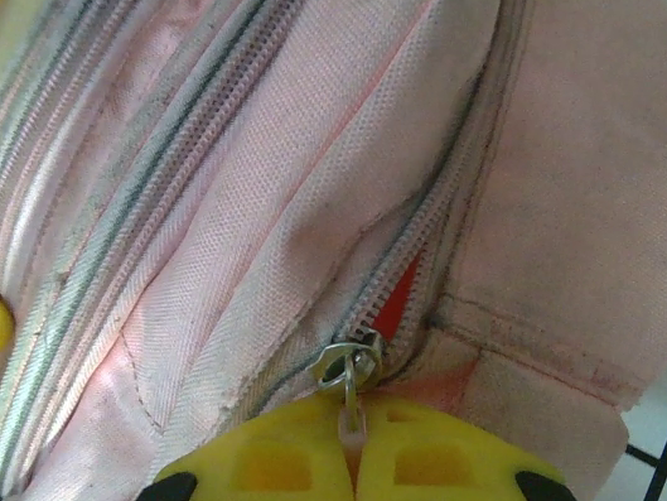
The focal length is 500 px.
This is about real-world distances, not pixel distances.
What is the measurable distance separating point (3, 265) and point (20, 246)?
1.0 cm

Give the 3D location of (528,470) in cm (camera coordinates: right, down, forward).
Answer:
(2.5, 2.8, 6.3)

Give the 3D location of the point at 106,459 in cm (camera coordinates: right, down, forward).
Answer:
(-6.3, 5.8, 14.0)

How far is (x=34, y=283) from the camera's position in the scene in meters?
0.156

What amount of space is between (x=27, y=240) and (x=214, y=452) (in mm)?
117

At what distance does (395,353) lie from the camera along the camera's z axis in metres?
0.098

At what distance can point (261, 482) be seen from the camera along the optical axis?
0.236 ft

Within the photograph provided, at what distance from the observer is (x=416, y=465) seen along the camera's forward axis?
7.0cm

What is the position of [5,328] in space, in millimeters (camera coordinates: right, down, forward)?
(-107, 26, 164)

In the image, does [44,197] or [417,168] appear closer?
[417,168]

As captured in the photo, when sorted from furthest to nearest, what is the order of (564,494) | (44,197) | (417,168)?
1. (44,197)
2. (417,168)
3. (564,494)

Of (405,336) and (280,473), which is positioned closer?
(280,473)

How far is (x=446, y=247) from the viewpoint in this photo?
10.1 centimetres

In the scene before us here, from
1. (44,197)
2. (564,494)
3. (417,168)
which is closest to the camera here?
(564,494)

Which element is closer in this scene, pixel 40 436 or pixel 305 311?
pixel 305 311

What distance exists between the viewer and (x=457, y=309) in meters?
0.101

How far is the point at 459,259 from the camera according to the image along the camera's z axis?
0.102 meters

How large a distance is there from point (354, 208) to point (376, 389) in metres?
0.034

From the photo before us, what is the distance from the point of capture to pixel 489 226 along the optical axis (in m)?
0.103

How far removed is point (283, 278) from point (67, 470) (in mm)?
99

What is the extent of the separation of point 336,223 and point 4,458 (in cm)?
13.5

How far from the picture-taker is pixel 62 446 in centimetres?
14.8
